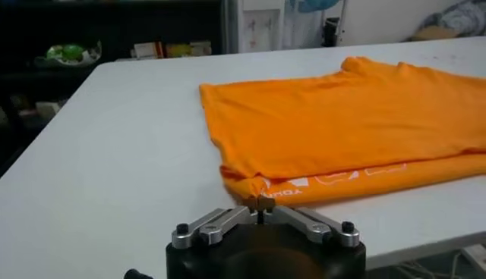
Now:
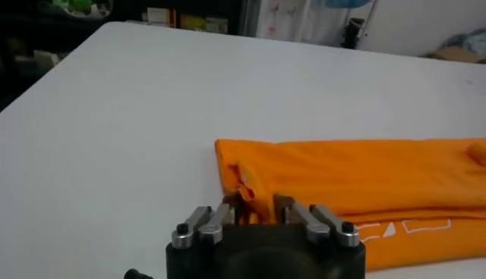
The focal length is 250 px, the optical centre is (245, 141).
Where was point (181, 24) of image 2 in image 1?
[168, 54]
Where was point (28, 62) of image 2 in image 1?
[31, 115]
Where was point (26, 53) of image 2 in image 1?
[29, 106]
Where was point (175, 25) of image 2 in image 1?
[162, 55]
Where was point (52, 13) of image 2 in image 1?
[48, 65]
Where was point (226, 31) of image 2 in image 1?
[210, 52]
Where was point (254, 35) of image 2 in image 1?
[237, 51]
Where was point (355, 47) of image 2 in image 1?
[334, 44]
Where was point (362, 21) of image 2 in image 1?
[337, 19]
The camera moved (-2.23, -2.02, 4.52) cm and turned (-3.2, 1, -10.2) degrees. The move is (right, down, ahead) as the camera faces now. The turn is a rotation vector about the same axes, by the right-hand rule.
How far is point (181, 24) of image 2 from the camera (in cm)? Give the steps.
Same point in image 1: (168, 54)
Lens distortion: small
Corrected for the turn = (168, 54) rotated by (3.2, -1, 10.2) degrees = (180, 24)
Disparity in x = 180 - 181 = -1 px, too small to triangulate
Depth by eye ≈ 168.6 cm
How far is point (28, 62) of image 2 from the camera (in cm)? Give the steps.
Same point in image 1: (31, 115)
Lens distortion: small
Corrected for the turn = (31, 115) rotated by (3.2, -1, 10.2) degrees = (30, 61)
Disparity in x = 30 - 28 = 2 px, too small to triangulate
Depth by eye ≈ 164.2 cm
